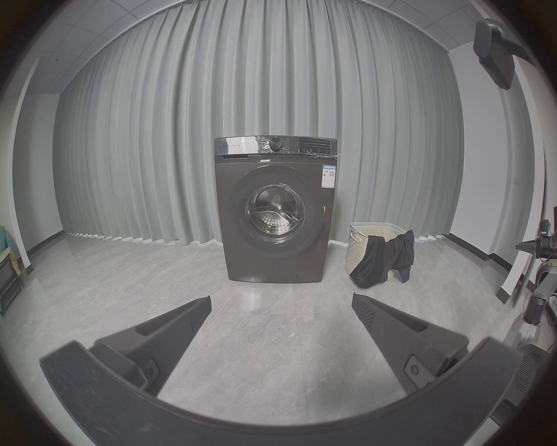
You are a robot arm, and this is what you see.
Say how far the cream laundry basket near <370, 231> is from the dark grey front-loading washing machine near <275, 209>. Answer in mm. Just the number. 740
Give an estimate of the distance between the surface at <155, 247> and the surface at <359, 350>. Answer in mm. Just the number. 1789
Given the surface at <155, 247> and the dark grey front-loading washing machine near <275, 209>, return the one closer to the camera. dark grey front-loading washing machine near <275, 209>
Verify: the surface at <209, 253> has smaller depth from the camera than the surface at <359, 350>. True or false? false
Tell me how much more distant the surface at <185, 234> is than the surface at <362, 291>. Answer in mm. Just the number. 495
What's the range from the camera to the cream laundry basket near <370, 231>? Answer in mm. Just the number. 998
